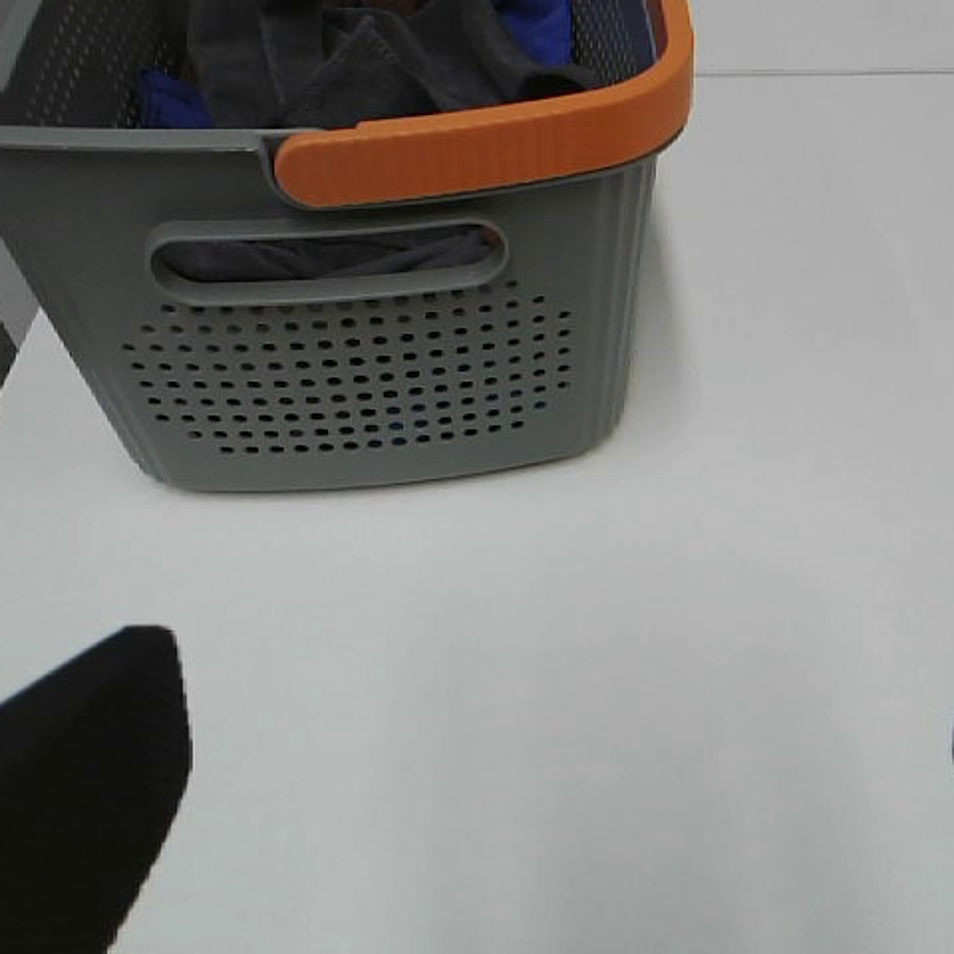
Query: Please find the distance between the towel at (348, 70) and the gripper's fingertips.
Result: ~40.7cm
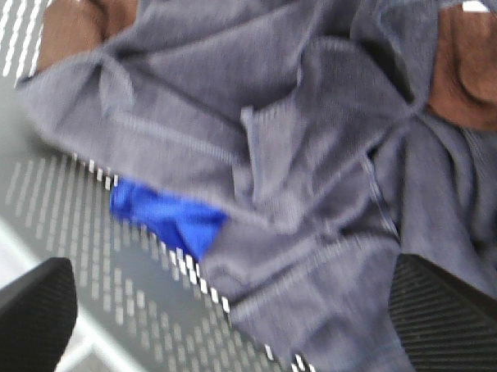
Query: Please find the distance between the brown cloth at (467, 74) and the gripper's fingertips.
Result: ~15.6cm
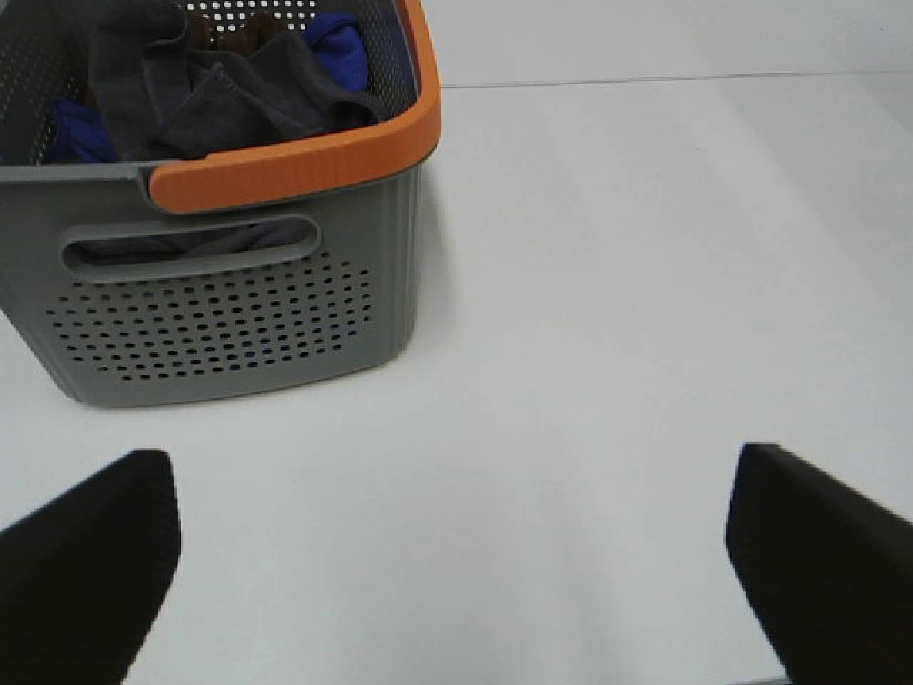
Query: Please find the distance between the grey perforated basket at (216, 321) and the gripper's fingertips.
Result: ~30.3cm
